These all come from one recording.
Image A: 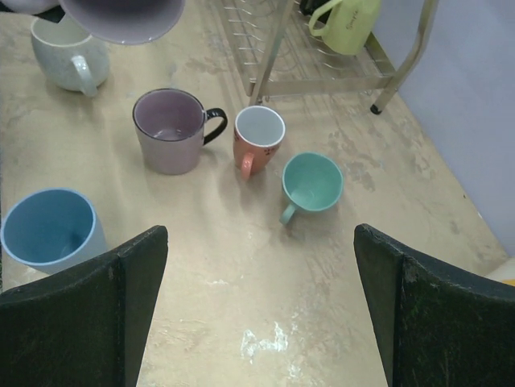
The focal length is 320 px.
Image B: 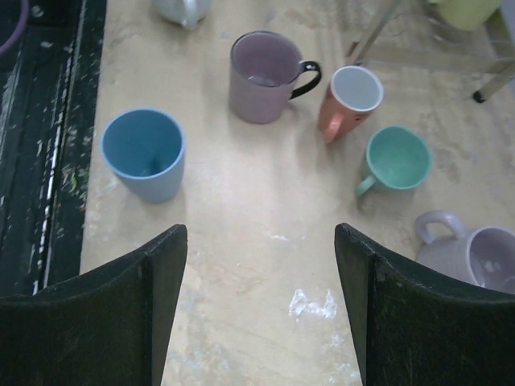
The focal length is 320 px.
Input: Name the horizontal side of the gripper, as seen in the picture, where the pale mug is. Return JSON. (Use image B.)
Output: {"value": "right"}
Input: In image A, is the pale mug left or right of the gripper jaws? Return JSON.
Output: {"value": "left"}
